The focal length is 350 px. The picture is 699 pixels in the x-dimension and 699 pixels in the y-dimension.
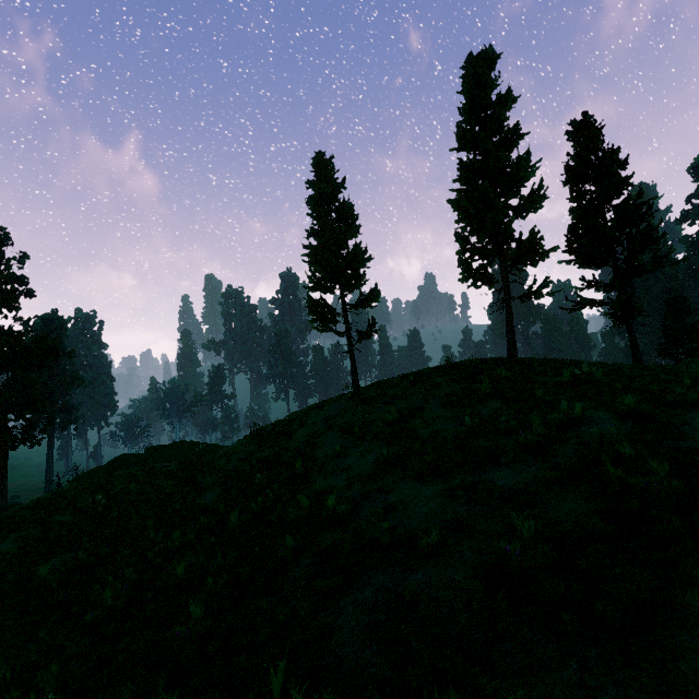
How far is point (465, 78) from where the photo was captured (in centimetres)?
1892

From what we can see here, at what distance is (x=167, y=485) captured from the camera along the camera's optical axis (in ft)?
52.2

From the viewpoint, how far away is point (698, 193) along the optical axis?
74.0m

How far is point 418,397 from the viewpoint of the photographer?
46.3 ft

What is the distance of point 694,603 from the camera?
8.11ft

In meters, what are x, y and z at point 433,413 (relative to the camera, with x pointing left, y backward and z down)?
(-2.93, -12.26, 2.24)

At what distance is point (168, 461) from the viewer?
21750mm

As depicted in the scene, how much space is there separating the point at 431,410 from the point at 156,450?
64.4ft

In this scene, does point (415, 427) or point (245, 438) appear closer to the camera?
point (415, 427)

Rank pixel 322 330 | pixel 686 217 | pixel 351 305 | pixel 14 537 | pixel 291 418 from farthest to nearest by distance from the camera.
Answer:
pixel 686 217
pixel 322 330
pixel 351 305
pixel 291 418
pixel 14 537

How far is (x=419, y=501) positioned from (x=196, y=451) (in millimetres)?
20659

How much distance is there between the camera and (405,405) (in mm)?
13164

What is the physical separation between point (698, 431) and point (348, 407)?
40.9 ft

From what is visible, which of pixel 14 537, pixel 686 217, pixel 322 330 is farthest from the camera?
pixel 686 217

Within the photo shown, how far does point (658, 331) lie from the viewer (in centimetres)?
7806

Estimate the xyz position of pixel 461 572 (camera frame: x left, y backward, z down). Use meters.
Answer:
(-1.18, -3.69, 2.36)

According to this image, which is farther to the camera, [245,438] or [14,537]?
[245,438]

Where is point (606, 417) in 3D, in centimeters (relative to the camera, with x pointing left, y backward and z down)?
(-551, -749, 146)

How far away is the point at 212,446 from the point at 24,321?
27.1m

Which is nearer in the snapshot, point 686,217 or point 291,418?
point 291,418

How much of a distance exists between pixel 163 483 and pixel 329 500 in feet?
41.7

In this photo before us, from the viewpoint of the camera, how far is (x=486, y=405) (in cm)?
1116

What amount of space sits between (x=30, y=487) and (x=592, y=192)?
340 feet
